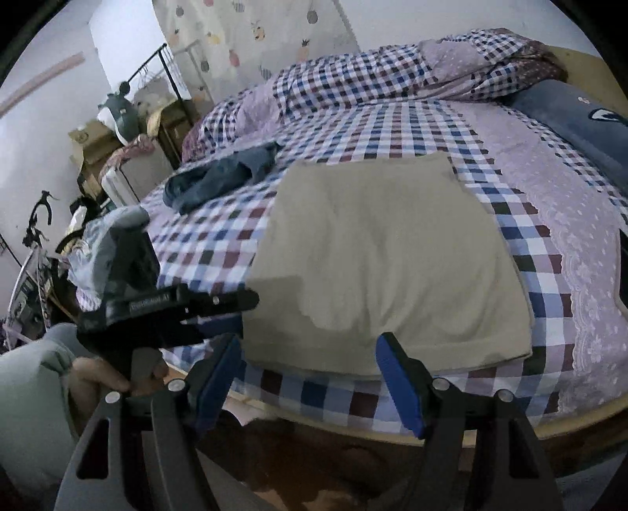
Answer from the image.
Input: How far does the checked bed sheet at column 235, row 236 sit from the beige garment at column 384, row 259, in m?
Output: 0.224 m
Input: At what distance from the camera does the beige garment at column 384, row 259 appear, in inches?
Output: 8.7 in
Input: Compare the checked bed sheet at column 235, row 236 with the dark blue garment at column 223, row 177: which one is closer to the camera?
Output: the checked bed sheet
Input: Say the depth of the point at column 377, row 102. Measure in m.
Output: 0.723 m
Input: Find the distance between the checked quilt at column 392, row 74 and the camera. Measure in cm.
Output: 63.6 cm
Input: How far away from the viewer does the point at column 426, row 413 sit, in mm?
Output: 62 mm
